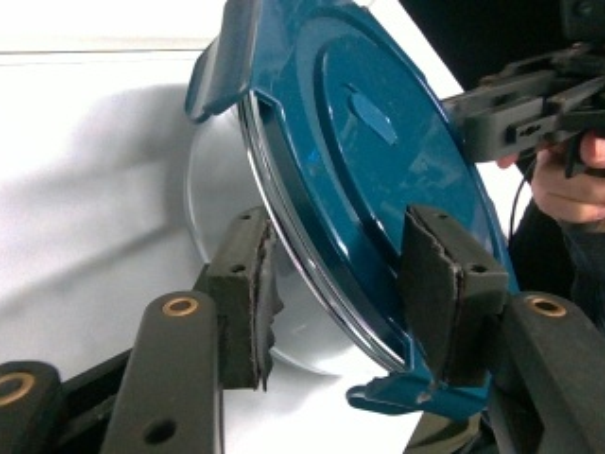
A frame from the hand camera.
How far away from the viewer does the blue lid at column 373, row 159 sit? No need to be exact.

13 centimeters.

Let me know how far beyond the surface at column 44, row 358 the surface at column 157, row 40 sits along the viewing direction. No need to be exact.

7 centimeters.

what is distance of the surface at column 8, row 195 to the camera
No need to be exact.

13 centimeters.

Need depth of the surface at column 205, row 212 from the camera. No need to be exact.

17 centimeters.

